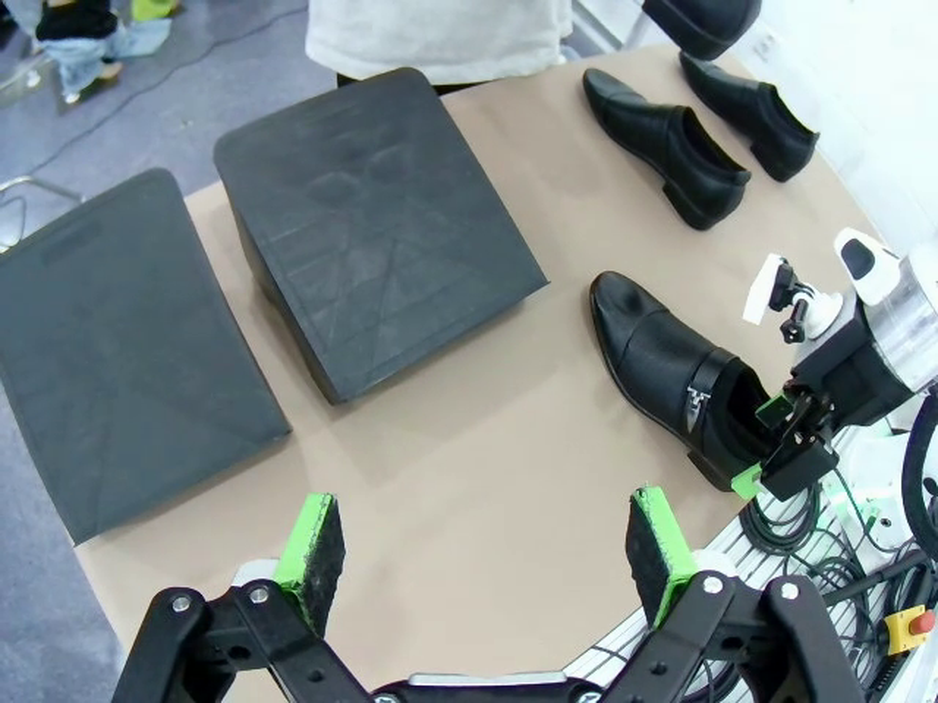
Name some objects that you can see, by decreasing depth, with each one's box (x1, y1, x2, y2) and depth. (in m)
1. black shoe box: [215, 69, 547, 404]; 0.427 m
2. black shoe box: [0, 170, 290, 543]; 0.350 m

